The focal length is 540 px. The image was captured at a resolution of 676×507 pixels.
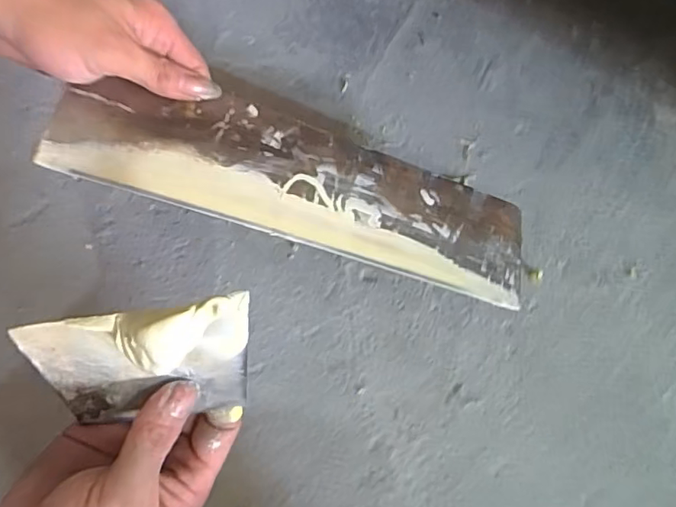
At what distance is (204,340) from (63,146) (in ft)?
0.482

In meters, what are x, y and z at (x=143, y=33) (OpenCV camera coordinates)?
(-0.116, -0.130, 0.320)

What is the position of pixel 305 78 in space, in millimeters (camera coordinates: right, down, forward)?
(-33, -180, 553)

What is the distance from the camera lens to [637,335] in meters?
0.451

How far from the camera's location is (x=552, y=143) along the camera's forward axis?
0.531 meters

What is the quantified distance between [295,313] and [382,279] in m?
0.080

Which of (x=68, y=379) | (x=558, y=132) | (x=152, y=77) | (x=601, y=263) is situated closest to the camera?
(x=68, y=379)

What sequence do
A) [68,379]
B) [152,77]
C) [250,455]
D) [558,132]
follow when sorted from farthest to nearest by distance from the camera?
[558,132] > [250,455] > [152,77] > [68,379]

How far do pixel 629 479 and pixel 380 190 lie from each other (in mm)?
283

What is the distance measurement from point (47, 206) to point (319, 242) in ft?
0.917

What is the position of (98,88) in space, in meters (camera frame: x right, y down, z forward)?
(-0.144, -0.099, 0.323)

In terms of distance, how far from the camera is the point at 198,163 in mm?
335

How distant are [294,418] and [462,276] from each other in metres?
0.167

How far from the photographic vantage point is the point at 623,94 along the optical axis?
0.557 meters

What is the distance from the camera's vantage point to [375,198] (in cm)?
38.0

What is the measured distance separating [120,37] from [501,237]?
0.295 meters

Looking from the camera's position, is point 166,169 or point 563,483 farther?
point 563,483

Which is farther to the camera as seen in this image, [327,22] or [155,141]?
[327,22]

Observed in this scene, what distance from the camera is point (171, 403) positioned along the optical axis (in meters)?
0.263

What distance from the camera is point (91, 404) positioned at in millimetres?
287

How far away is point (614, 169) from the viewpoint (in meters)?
0.521

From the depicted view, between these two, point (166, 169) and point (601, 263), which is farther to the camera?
point (601, 263)

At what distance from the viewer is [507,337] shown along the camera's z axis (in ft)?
1.464
